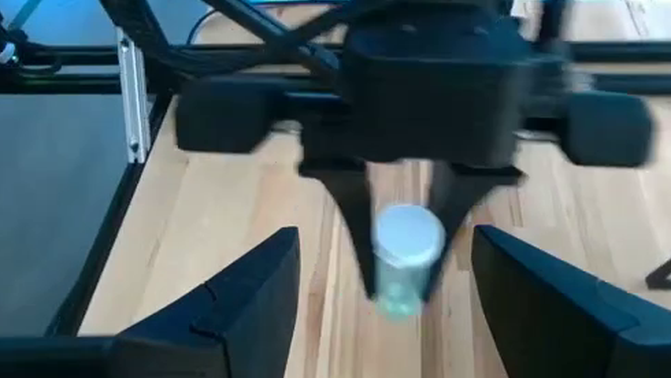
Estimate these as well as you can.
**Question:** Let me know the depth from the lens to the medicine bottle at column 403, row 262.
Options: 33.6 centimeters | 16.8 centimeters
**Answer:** 16.8 centimeters

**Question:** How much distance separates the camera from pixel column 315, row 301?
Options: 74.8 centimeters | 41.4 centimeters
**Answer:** 41.4 centimeters

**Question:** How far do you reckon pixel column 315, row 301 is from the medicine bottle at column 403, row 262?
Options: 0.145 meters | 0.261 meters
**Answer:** 0.261 meters

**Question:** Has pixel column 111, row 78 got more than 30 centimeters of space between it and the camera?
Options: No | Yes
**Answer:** Yes

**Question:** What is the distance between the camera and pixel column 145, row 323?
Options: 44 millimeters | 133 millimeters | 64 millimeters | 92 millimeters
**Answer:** 64 millimeters

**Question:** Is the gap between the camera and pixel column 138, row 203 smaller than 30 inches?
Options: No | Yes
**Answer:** Yes

